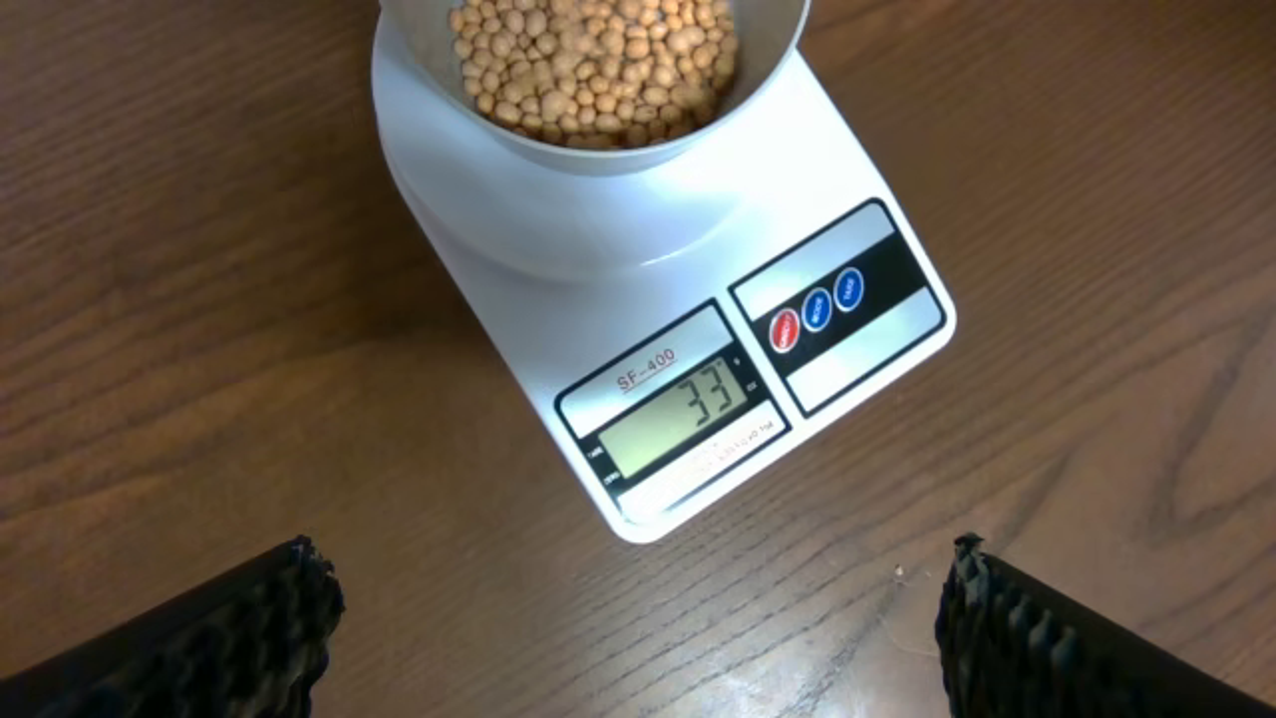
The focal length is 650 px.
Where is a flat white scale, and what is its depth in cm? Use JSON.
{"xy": [501, 340], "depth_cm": 22.0}
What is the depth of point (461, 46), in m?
0.202
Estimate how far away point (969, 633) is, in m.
0.091
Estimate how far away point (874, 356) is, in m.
0.237
